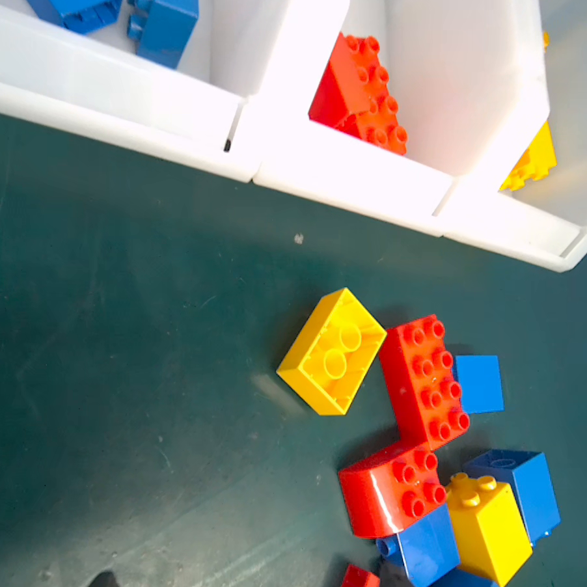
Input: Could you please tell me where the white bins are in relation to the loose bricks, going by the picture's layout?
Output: Above the loose bricks
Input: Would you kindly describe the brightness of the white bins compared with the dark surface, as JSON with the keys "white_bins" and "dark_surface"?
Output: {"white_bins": "very bright, nearly washed out in places", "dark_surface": "much darker, with some glare near the bottom"}
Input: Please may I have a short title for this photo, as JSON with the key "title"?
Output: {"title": "Sorting Toy Bricks by Colour"}
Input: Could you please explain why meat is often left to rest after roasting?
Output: Resting helps the meat hold on to its juices when it is sliced.
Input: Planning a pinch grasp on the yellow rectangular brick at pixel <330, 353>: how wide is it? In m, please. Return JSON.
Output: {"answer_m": 0.037}
